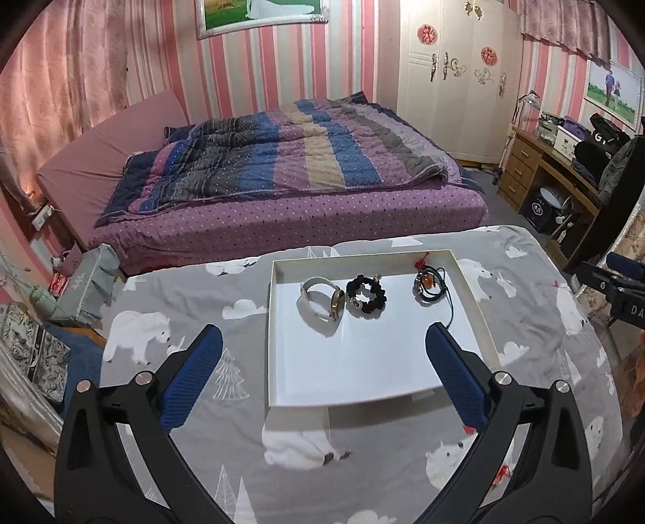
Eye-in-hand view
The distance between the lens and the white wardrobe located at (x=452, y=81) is 171.5 cm.
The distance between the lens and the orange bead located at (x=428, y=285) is 40.8 cm.
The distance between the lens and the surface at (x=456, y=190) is 109.0 cm.
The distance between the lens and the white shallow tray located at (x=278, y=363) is 32.3 cm.
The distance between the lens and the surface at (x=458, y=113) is 197.0 cm.
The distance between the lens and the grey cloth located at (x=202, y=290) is 40.3 cm.
